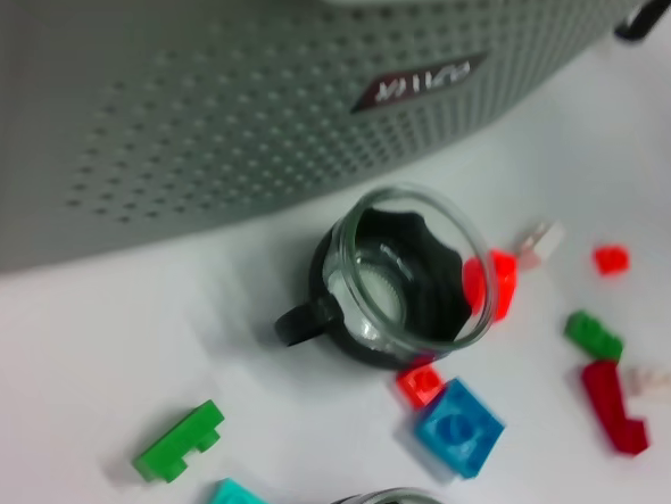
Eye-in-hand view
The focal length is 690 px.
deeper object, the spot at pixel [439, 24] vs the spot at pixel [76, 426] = The spot at pixel [76, 426]
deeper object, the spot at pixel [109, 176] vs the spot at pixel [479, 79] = The spot at pixel [479, 79]
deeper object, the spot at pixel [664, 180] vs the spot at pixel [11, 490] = The spot at pixel [664, 180]
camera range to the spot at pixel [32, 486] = 0.231m
